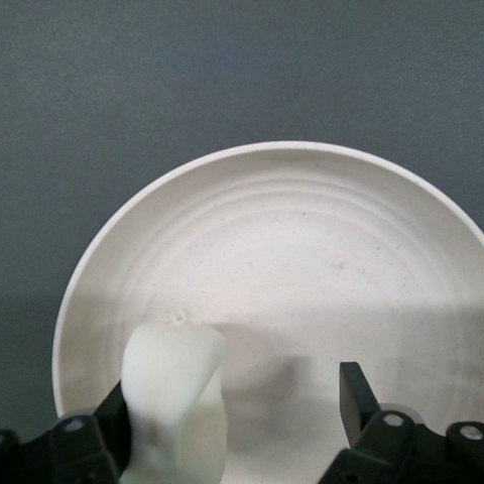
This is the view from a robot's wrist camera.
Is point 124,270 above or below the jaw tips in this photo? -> In the photo, point 124,270 is above the jaw tips.
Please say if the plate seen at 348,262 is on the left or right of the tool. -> Right, as far as I can tell.
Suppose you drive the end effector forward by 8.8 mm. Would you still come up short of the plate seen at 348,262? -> Yes
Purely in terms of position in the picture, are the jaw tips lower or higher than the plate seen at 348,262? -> In the picture, the jaw tips appear lower than the plate seen at 348,262.
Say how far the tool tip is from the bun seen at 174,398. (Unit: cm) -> 4.5 cm.
